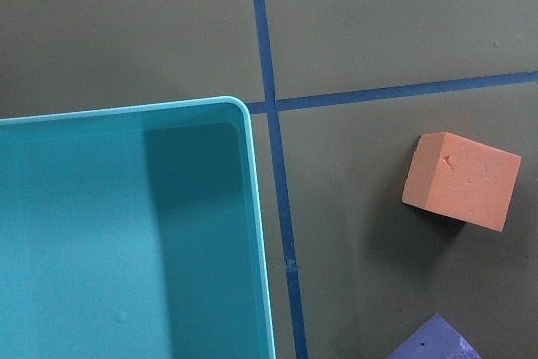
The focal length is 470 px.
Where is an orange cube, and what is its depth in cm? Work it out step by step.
Location: (462, 178)
Edges: (411, 163), (511, 192)
Size in the image = √((511 - 411)² + (192 - 163)²) = 104 px
Real size ≈ 8.0 cm
Depth = focal length · real size / size in the image = 470 · 8.0 / 104 = 36.2 cm
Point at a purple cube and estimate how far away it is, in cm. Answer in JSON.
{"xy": [435, 341], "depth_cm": 37.4}
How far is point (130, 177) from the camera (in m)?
0.39
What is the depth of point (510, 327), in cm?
40.8
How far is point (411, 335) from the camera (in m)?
0.40
